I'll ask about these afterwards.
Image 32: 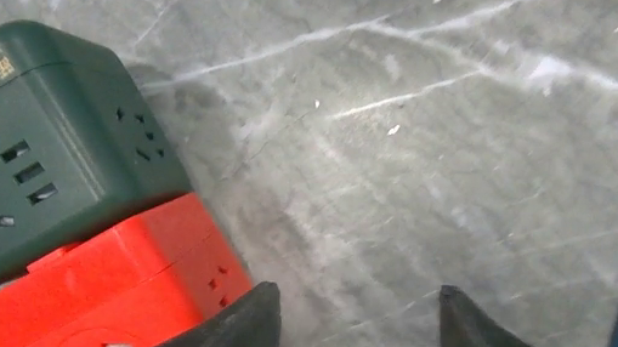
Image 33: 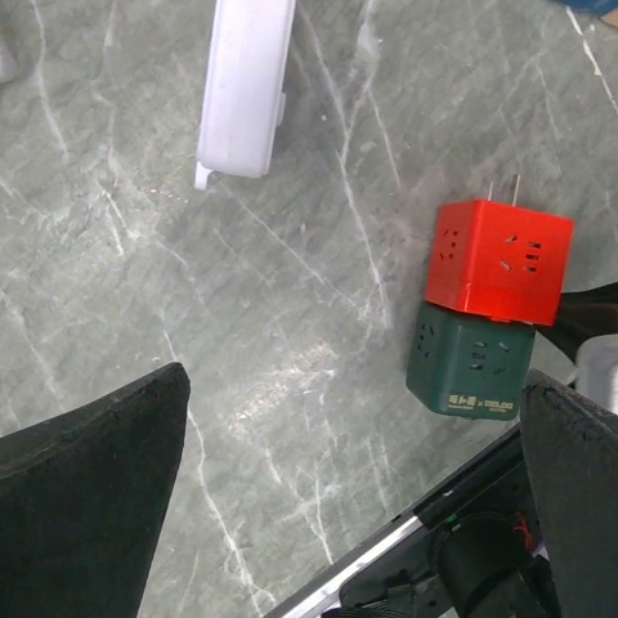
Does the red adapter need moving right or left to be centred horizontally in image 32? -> right
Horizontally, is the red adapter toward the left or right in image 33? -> right
